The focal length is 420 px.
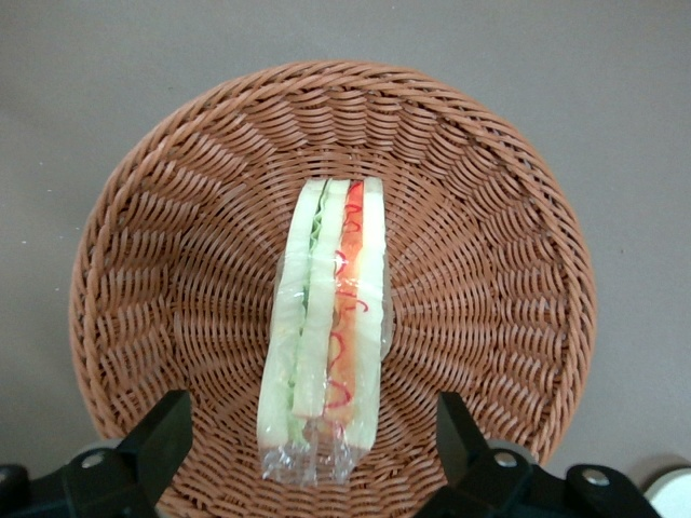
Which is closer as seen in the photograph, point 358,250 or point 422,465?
point 358,250

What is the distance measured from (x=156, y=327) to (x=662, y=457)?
37.6 cm

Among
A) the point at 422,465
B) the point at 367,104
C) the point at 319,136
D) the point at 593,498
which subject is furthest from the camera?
the point at 422,465

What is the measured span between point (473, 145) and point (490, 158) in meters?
0.012

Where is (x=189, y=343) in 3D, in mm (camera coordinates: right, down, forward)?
(-104, 52, 274)

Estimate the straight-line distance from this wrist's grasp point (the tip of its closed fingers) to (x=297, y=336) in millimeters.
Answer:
29

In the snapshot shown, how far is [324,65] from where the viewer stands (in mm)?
213

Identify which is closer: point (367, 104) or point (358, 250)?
point (358, 250)

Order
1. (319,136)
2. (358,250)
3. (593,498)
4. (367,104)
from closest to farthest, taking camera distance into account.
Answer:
(593,498), (358,250), (367,104), (319,136)

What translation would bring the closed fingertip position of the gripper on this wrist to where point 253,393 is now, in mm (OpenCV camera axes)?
(-52, 34, 116)

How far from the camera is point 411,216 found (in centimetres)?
26.8

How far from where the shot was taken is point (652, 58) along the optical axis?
27.4 cm

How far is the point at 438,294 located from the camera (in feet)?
0.888

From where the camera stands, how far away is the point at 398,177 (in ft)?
0.869

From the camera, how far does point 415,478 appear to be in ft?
0.905

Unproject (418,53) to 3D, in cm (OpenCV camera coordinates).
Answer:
(4.5, -13.6, 26.8)

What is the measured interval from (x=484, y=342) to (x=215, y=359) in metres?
0.179

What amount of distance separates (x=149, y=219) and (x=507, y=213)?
0.686ft

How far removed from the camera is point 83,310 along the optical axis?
9.05 inches

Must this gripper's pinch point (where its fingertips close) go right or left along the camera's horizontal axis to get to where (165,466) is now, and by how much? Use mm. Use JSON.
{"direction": "left", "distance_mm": 44}

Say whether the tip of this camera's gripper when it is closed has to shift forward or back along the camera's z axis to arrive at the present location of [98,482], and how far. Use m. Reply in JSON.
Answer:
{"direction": "back", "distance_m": 0.067}

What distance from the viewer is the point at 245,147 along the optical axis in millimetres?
244

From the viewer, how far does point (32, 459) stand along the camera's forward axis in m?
0.293

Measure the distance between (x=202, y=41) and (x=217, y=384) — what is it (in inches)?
8.69

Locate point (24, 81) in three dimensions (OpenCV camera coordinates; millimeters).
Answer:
(-202, -114, 260)

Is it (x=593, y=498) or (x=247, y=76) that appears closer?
(x=593, y=498)

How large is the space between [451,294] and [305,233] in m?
0.111
